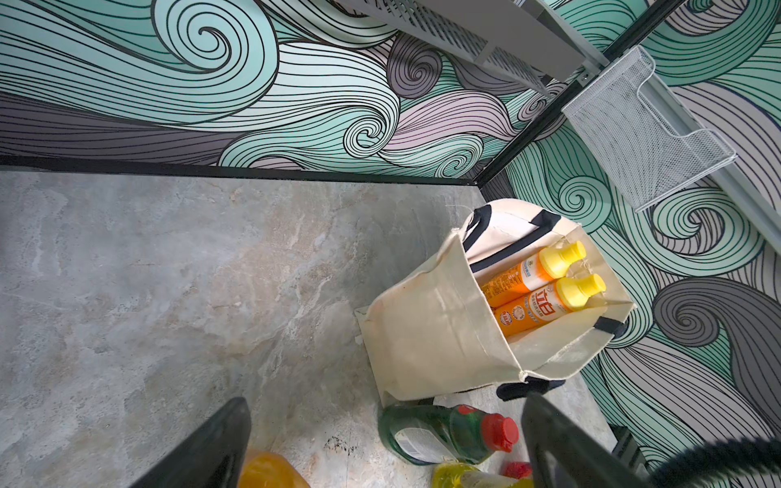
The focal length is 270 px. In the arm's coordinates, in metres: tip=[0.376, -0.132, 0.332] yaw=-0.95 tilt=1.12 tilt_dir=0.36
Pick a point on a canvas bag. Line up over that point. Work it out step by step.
Canvas bag: at (437, 346)
Where the gripper would land: (263, 433)
Offset right in the image ≈ 0.151 m
Offset up in the image ≈ 0.077 m
Image right, in the arm's axes = (cos(yaw), sin(yaw)) = (cos(-0.95), sin(-0.95)) = (0.582, -0.813)
Image up, in the arm's axes = (-sin(yaw), cos(yaw)) = (0.813, 0.582)
Move = offset right × image right + offset up × image up = 0.151 × (0.582, -0.813) + 0.077 × (0.813, 0.582) = (0.150, -0.078) m
Target = tip + move = (0.376, -0.132) + (0.150, -0.078) = (0.526, -0.210) m
Distance to move = √(0.150² + (-0.078)²) = 0.169 m
Lined up already (within 0.02 m)? 0.169 ≥ 0.02, so no
